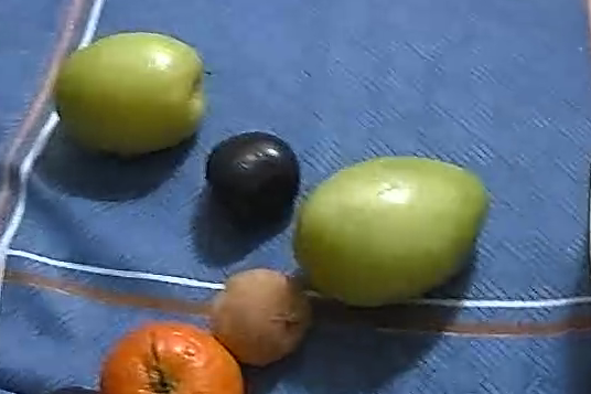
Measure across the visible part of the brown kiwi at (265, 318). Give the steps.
True size ≈ 2.6 cm
Endpoints: (228, 278), (295, 351)
Apparent size = √((295 - 228)² + (351 - 278)²) = 99 px
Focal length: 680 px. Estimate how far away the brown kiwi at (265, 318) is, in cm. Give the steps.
Distance = focal length · true size / apparent size = 680 · 2.6 / 99 = 17.9 cm
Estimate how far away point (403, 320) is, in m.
0.183
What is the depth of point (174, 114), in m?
0.199
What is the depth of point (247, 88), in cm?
22.4
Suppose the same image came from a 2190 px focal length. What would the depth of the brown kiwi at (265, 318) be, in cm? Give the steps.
Distance = focal length · true size / apparent size = 2190 · 2.6 / 99 = 57.5 cm
